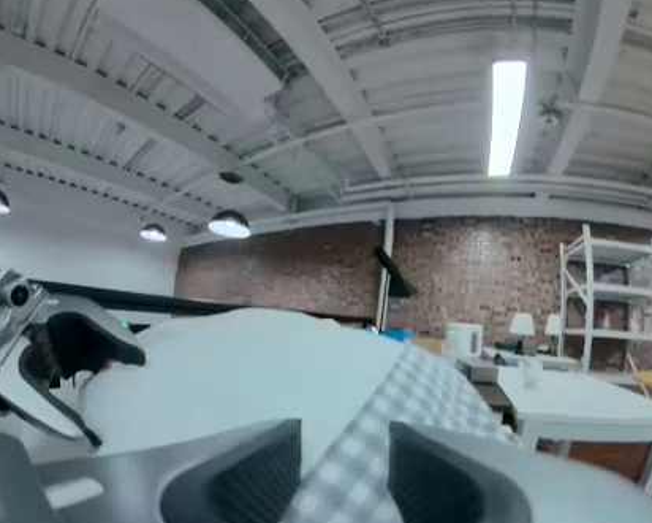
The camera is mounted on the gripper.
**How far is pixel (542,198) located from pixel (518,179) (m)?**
0.57

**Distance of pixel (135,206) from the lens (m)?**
5.05

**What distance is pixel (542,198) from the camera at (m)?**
2.28

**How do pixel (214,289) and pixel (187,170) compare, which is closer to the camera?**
pixel (187,170)

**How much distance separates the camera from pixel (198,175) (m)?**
3.79

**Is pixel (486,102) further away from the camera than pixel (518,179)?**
No

